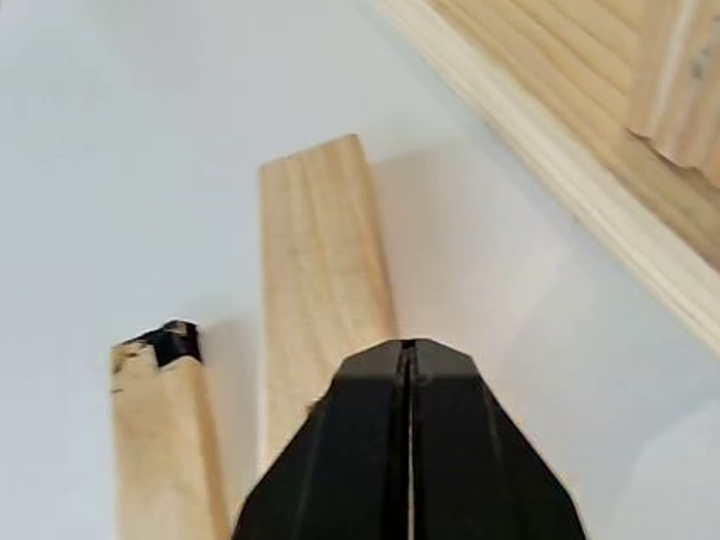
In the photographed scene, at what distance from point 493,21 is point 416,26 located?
42mm

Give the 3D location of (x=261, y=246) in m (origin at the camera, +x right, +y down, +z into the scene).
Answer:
(-0.030, -0.007, 0.163)

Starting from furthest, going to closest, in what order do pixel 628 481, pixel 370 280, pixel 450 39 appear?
pixel 450 39 > pixel 370 280 > pixel 628 481

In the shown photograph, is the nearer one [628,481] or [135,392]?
[628,481]

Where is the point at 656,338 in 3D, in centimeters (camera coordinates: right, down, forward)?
(7.8, 1.8, 12.7)

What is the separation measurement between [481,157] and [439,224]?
32mm

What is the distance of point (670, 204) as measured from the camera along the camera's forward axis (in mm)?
126

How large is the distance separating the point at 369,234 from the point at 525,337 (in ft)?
0.177

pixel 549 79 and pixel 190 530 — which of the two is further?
pixel 549 79

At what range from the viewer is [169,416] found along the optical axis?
0.147 metres

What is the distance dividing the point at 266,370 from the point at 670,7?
127 mm

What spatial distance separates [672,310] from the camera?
0.129m

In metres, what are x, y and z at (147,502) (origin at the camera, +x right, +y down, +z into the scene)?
(-0.056, 0.062, 0.135)

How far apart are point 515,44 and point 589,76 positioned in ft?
0.098

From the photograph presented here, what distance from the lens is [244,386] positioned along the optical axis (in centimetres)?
15.8

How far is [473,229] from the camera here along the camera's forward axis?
0.162 meters

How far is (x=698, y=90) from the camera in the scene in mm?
114

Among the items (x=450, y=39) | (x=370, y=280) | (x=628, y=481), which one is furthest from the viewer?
(x=450, y=39)

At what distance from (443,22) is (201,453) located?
0.167m

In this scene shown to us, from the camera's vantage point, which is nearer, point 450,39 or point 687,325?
point 687,325

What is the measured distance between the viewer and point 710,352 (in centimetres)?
12.1

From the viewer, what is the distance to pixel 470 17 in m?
0.190

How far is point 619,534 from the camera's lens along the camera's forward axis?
4.19 inches
